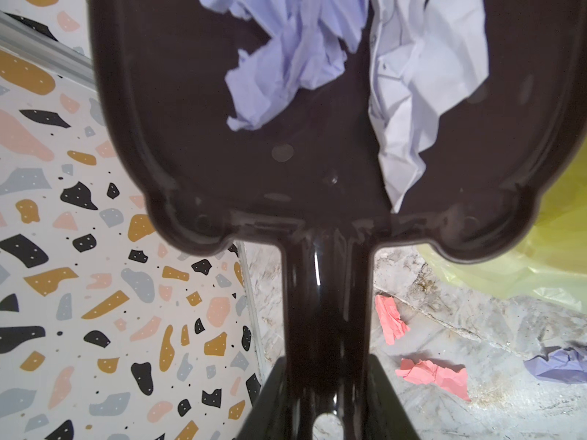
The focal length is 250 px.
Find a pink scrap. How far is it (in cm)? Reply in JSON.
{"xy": [422, 373], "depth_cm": 34.2}
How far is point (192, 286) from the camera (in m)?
0.488
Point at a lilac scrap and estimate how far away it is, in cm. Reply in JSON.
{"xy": [574, 365], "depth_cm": 27.5}
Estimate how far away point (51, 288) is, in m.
0.327
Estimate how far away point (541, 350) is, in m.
0.294
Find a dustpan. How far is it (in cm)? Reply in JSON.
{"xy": [266, 161], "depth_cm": 8.3}
